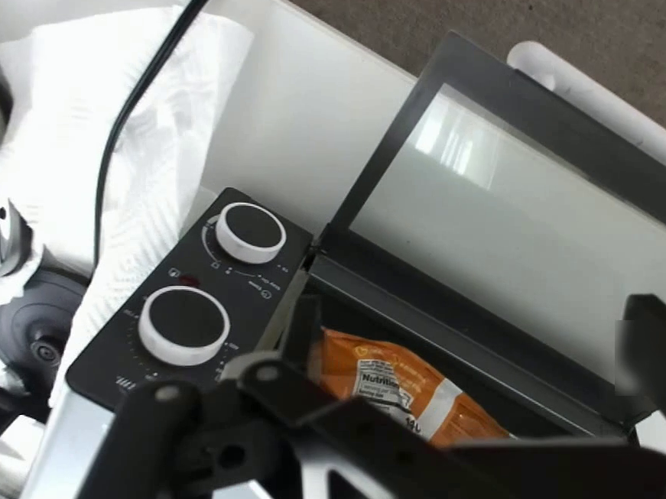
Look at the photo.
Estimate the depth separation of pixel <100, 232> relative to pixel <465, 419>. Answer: 12.2 cm.
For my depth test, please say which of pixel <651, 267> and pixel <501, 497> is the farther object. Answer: Pixel <651, 267>.
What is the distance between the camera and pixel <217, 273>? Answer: 33.6 cm.
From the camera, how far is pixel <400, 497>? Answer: 7.6 cm.
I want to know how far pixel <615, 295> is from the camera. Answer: 35.2 cm.
